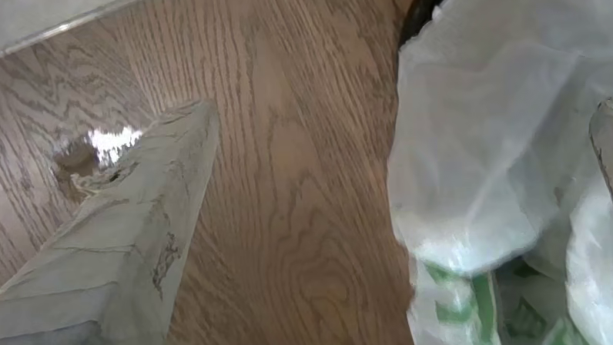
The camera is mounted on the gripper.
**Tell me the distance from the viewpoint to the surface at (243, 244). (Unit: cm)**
The depth is 51.6 centimeters.

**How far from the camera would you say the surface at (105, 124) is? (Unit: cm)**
Close to 50.0 centimeters.

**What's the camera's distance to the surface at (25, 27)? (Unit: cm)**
Close to 48.1 centimeters.

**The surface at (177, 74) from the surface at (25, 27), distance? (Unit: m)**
Roughly 0.147 meters.

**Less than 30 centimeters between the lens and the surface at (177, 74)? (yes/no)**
no

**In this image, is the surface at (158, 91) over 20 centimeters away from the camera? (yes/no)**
yes

